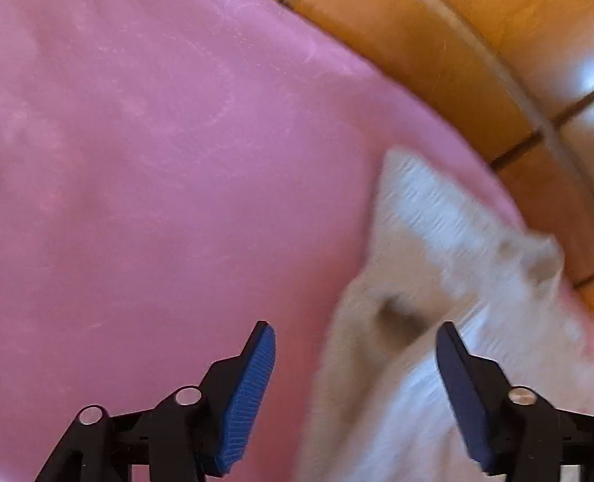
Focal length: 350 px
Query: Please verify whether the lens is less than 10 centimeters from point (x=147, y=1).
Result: no
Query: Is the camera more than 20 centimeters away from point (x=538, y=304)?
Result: yes
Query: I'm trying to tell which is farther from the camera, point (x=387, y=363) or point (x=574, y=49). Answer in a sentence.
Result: Point (x=574, y=49) is further.
